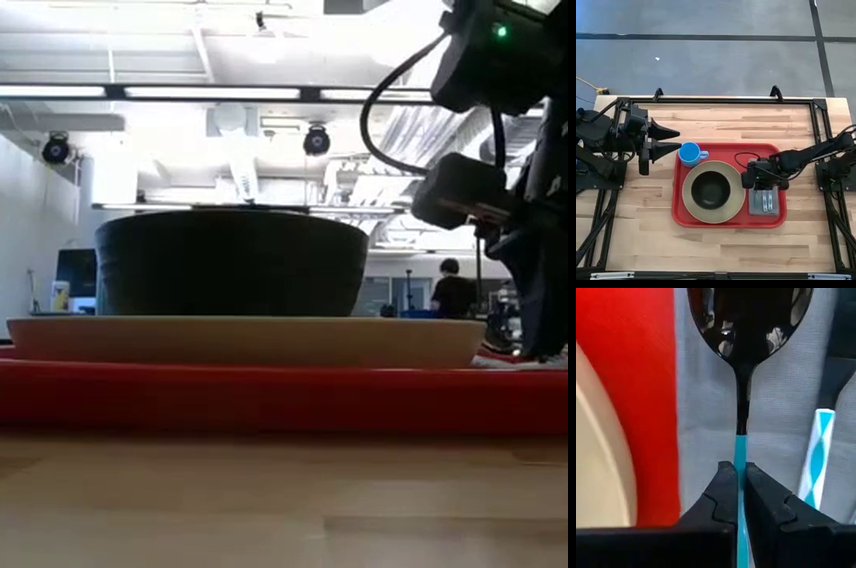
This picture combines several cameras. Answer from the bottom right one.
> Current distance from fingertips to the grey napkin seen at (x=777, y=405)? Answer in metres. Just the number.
0.031
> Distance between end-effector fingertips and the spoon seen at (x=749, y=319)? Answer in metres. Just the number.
0.061
